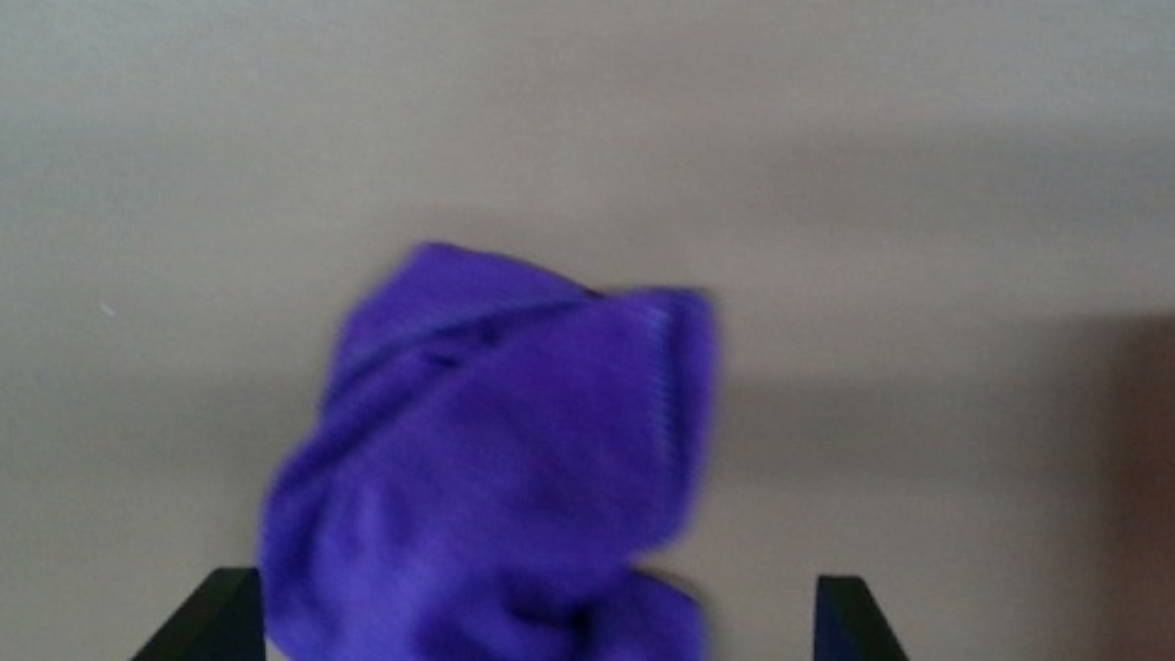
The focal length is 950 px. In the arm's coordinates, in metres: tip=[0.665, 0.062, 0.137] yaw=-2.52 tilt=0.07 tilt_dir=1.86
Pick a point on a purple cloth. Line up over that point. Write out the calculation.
Purple cloth: at (510, 440)
Spot straight below the gripper: (580, 372)
Gap right in the picture ≈ -0.020 m
Gap up in the picture ≈ -0.015 m
Picture right, in the arm's axes = (cos(yaw), sin(yaw)) = (cos(-2.52), sin(-2.52)) = (-0.813, -0.582)
Picture up, in the arm's axes = (-sin(yaw), cos(yaw)) = (0.582, -0.813)
Move = gap right × picture right + gap up × picture up = -0.020 × (-0.813, -0.582) + (-0.015) × (0.582, -0.813) = (0.008, 0.024) m
New position = tip + move = (0.665, 0.062) + (0.008, 0.024) = (0.673, 0.086) m
Length of the move = √(0.008² + 0.024²) = 0.025 m
Lined up already (within 0.02 m)? 0.025 ≥ 0.02, so no
